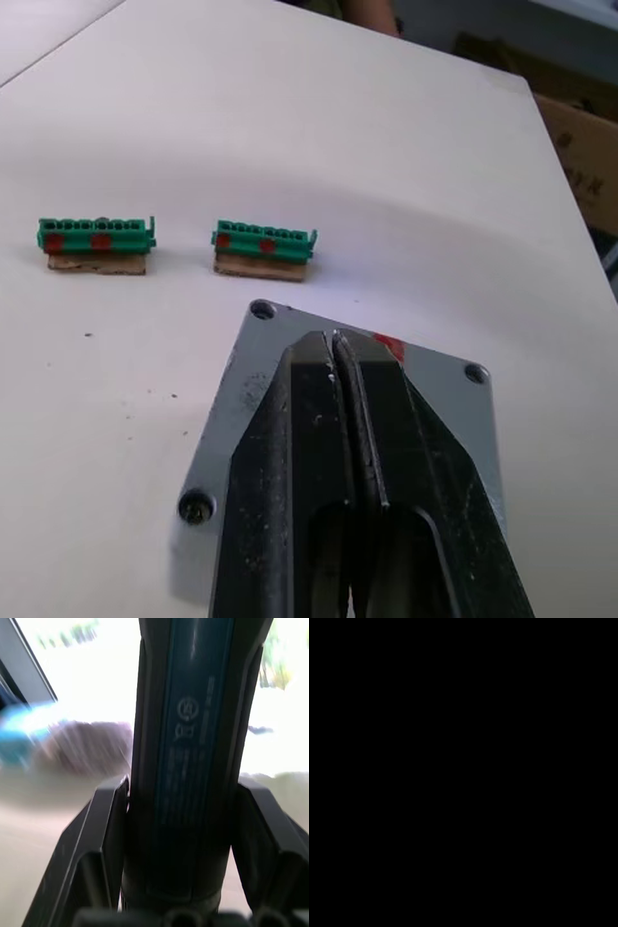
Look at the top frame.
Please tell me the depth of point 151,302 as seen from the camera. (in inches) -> Maybe 8.6 in.
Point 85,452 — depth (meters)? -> Close to 0.166 m.
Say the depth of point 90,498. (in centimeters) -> Maybe 15.7 cm.
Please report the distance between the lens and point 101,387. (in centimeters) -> The camera is 18.4 cm from point 101,387.
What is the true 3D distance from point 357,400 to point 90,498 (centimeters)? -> Close to 12.3 cm.
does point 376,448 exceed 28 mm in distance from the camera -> yep
